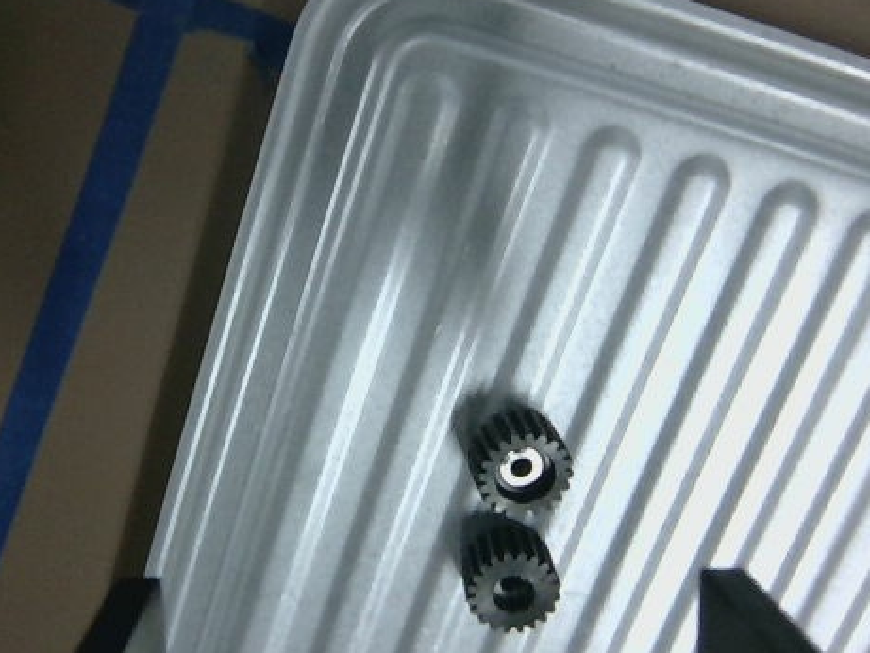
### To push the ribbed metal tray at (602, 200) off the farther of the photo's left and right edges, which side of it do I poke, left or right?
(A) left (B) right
B

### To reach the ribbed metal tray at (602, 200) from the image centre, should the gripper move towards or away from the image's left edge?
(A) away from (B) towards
A

